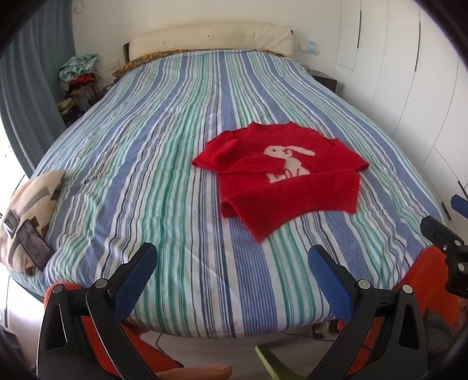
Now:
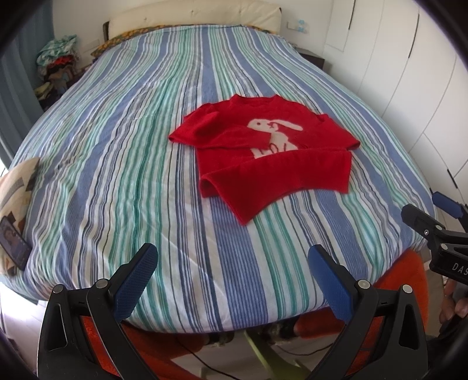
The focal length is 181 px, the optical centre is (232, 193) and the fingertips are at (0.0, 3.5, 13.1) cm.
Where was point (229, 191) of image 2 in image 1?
[247, 212]
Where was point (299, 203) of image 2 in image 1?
[309, 222]
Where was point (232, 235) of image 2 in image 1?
[249, 251]
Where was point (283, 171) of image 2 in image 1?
[296, 194]
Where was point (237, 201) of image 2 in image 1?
[254, 221]
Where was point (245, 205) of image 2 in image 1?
[260, 225]
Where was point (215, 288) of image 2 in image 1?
[231, 296]
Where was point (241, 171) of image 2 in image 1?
[258, 194]
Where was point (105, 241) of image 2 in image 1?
[131, 250]
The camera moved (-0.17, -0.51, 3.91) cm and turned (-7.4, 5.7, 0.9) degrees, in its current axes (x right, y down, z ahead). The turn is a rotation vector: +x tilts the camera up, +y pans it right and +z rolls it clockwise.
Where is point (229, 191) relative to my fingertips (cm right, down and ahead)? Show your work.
Same point in image 1: (247, 212)
Lens distortion: small
Corrected for the turn = (247, 212) rotated by (7.4, -5.7, -0.9) degrees = (229, 188)
Disparity in y = 188 - 191 = -3 px, too small to triangulate
Depth by eye ~ 29.9 cm
Right of the camera ~ -0.5 cm
Down from the camera ~ -0.5 cm
Offset = (right, down, depth) - fingertips = (-0.5, -0.5, 29.9) - (0.0, 3.5, 13.1) = (-0.5, -4.0, 16.8) cm
Is that point where the fingertips would close? no
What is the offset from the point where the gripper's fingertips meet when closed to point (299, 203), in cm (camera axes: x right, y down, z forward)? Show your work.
Same point in image 1: (309, 222)
Lens distortion: too large to triangulate
Depth by eye ~ 31.7 cm
Right of the camera ~ 12.3 cm
Down from the camera ~ 1.7 cm
Offset = (right, down, depth) - fingertips = (12.3, 1.7, 31.7) - (0.0, 3.5, 13.1) = (12.3, -1.8, 18.6) cm
Is that point where the fingertips would close? no
